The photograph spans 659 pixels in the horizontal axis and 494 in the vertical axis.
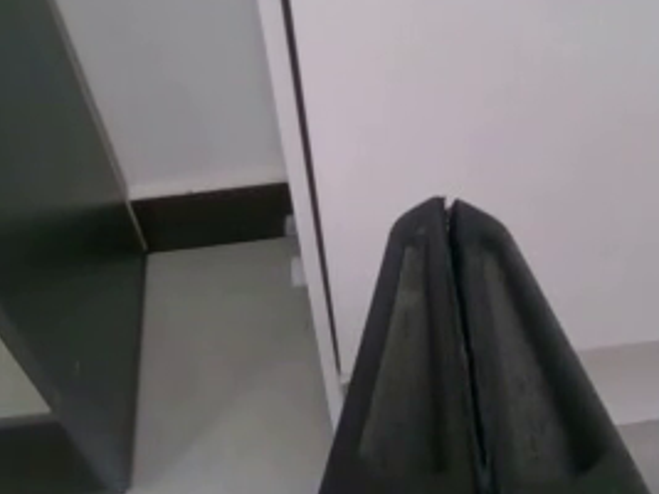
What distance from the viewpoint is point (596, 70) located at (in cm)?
25.0

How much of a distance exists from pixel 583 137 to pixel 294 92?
100 mm

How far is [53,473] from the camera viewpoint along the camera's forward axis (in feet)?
1.476

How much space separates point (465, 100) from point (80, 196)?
0.254m

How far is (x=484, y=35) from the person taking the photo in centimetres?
23.8

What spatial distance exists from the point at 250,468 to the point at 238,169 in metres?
0.188

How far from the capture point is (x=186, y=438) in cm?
47.9

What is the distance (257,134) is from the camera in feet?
1.659

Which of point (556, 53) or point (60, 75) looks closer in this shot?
point (556, 53)

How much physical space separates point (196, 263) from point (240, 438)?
13.7 cm

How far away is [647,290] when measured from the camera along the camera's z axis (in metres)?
0.345

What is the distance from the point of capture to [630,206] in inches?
11.87

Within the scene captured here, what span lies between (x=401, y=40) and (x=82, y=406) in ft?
0.842

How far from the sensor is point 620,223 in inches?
12.16

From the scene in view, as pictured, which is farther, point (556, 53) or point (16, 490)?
point (16, 490)

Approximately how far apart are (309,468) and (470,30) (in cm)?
30.0

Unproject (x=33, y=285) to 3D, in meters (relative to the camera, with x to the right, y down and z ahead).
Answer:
(-0.128, 0.017, 0.359)

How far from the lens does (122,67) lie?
0.466 metres

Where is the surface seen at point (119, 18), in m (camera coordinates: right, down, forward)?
(-0.111, -0.122, 0.441)

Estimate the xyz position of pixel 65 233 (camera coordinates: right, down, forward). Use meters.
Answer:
(-0.130, -0.006, 0.408)
